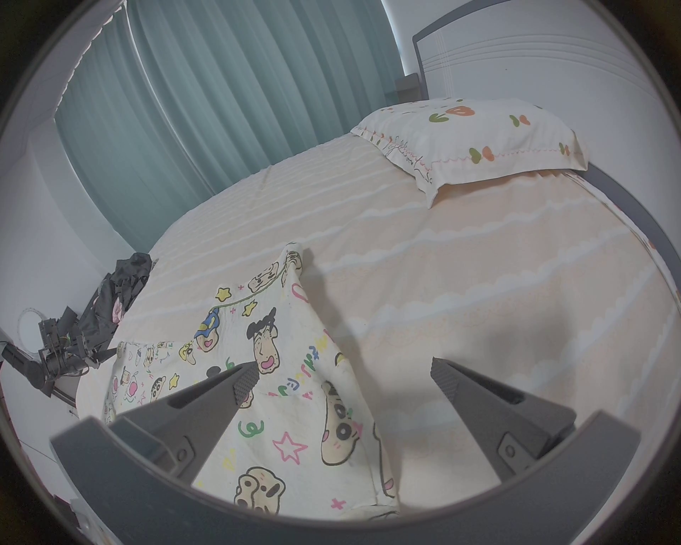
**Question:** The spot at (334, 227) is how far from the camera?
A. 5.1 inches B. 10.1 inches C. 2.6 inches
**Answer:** B.

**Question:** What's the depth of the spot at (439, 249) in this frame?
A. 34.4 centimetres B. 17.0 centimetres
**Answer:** B.

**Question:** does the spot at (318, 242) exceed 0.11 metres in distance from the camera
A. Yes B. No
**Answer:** A.

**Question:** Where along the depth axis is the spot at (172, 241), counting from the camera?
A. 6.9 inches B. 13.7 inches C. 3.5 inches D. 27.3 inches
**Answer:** D.

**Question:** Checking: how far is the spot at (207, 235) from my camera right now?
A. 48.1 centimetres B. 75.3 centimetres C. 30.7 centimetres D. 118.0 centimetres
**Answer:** A.

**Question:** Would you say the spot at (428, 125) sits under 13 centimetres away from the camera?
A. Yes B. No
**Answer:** B.

